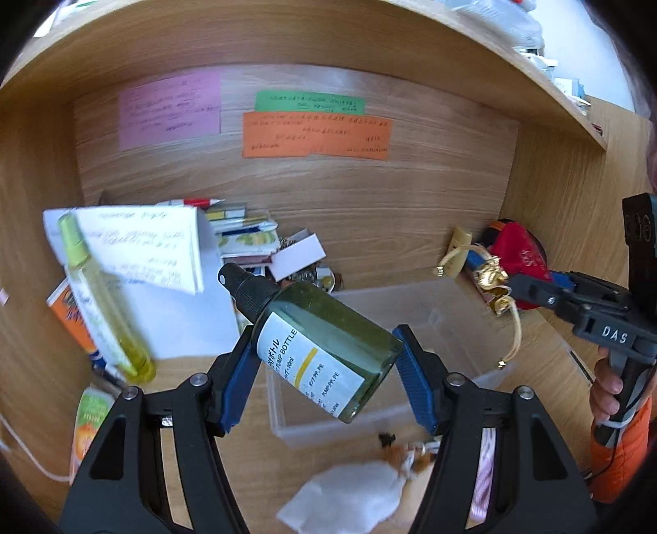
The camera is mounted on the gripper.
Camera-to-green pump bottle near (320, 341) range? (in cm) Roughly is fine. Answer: Around 9 centimetres.
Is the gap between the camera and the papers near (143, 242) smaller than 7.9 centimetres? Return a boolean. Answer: False
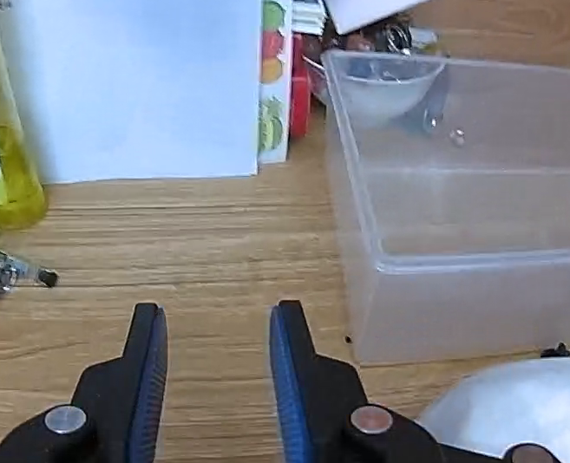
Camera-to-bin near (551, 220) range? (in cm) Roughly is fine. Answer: Around 31 centimetres.
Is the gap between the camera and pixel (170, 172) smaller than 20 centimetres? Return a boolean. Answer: False
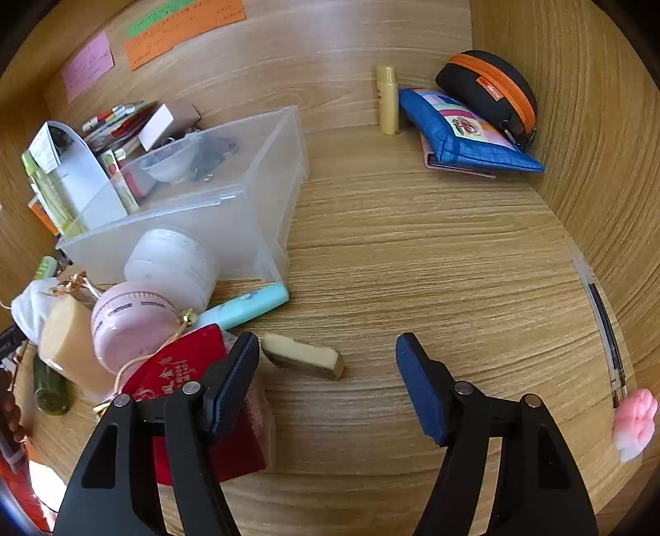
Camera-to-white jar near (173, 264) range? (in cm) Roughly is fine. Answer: Around 13 centimetres.
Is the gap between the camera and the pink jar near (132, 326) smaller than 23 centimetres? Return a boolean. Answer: True
